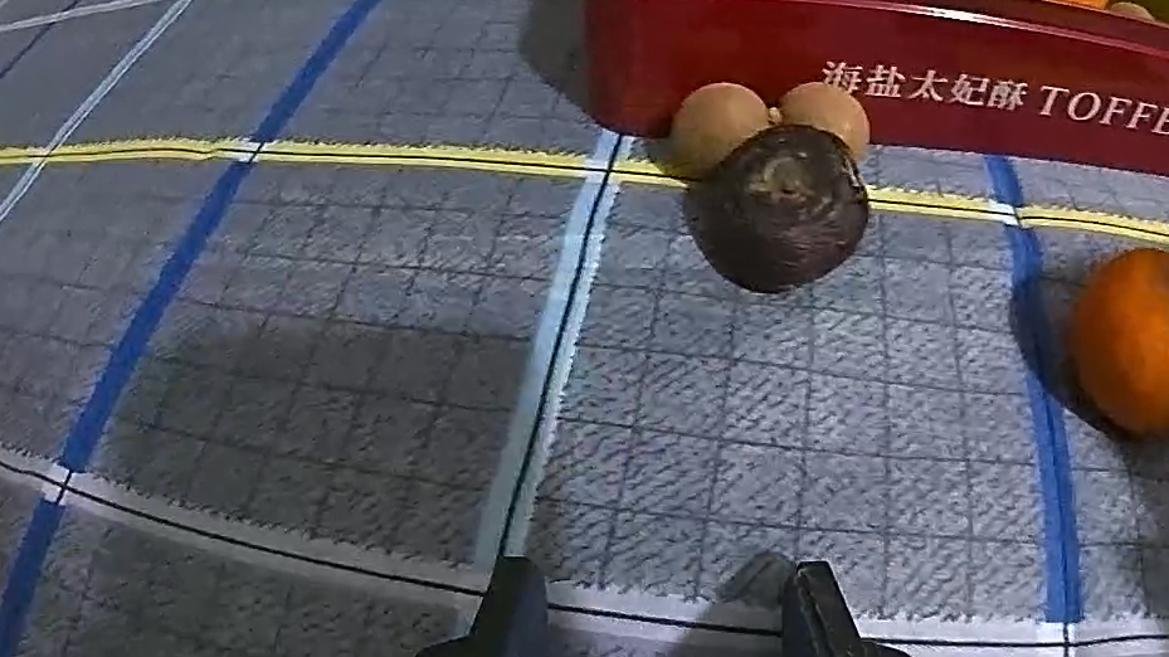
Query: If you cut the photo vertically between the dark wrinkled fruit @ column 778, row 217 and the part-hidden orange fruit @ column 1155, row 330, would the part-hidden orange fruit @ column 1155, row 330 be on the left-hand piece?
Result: no
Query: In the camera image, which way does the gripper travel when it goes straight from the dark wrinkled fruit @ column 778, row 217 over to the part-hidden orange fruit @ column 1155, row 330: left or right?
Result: right
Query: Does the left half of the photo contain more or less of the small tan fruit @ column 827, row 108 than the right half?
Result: less
